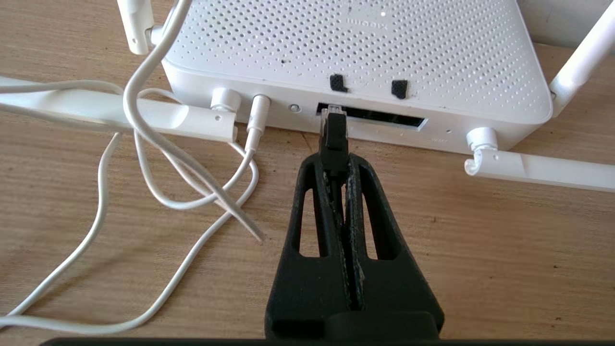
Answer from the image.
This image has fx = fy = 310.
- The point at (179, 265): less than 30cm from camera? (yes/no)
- Yes.
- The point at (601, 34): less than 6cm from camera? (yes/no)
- No.
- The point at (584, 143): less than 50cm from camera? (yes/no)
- Yes.
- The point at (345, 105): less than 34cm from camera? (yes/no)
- Yes.
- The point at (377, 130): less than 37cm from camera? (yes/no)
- Yes.
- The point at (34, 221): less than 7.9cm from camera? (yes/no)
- No.
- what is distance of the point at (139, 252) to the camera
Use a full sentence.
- From the lens, the point at (139, 252) is about 13.6cm away.
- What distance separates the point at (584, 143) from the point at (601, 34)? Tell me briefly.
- Straight-line distance, the point at (584, 143) to the point at (601, 34): 8.7cm.
